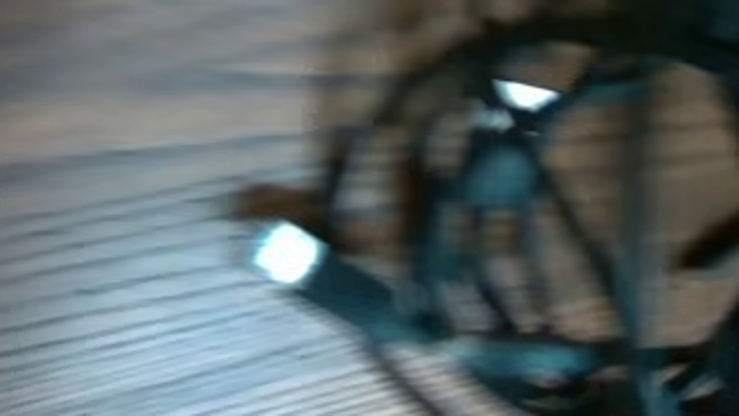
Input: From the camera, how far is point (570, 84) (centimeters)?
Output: about 17.1 cm
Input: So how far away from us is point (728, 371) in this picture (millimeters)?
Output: about 139 mm
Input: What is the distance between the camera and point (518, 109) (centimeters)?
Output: about 16.9 cm
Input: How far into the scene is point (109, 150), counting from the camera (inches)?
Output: about 5.9 in
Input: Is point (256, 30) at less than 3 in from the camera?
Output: no
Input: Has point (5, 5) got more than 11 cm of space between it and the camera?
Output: yes
